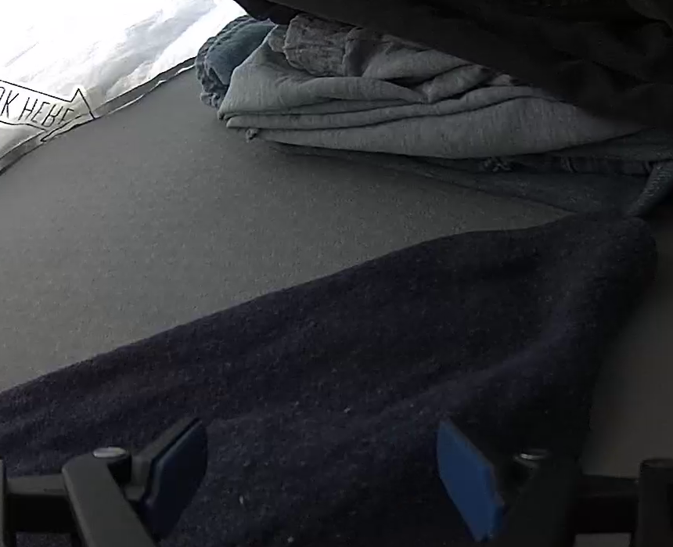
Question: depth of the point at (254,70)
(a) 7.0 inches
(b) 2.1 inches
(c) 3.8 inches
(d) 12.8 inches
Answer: d

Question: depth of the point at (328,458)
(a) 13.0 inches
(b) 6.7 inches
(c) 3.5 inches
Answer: b

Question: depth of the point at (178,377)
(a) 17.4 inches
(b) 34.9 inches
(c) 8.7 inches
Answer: c

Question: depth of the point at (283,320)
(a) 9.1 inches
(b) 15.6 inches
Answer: a

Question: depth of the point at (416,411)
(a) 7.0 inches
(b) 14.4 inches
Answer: a

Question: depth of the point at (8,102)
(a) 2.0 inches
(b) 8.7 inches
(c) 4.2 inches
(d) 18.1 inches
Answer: d

